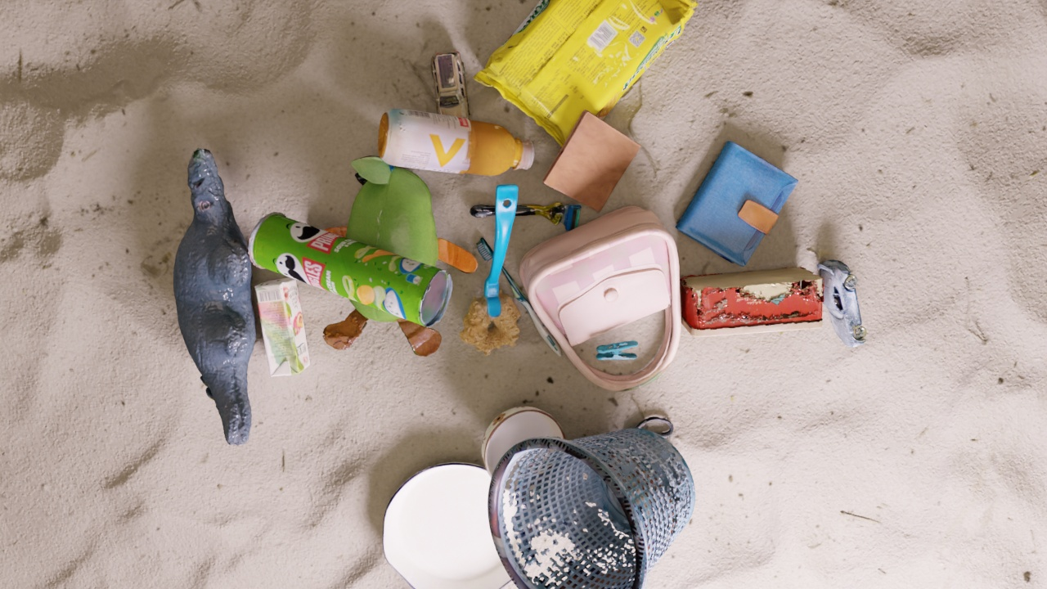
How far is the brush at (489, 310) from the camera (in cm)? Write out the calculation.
Opposite edges: (517, 186), (476, 349)
True size parallel to the image plane ≈ 20.7 cm
Size in the image = √((517 - 476)² + (349 - 186)²) = 168 px
Focal length ≈ 750 px
Distance = focal length · true size / size in the image = 750 · 20.7 / 168 = 92.4 cm
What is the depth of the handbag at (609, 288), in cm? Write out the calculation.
Opposite edges: (580, 226), (654, 376)
True size parallel to the image plane ≈ 21.9 cm
Size in the image = √((654 - 580)² + (376 - 226)²) = 167 px
Distance = focal length · true size / size in the image = 750 · 21.9 / 167 = 98.4 cm
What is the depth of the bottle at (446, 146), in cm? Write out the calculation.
Opposite edges: (378, 134), (534, 155)
True size parallel to the image plane ≈ 19.3 cm
Size in the image = √((534 - 378)² + (155 - 134)²) = 157 px
Distance = focal length · true size / size in the image = 750 · 19.3 / 157 = 92.2 cm
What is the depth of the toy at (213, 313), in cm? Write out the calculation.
Opposite edges: (206, 149), (227, 442)
True size parallel to the image plane ≈ 36.5 cm
Size in the image = √((227 - 206)² + (442 - 149)²) = 294 px
Distance = focal length · true size / size in the image = 750 · 36.5 / 294 = 93.1 cm
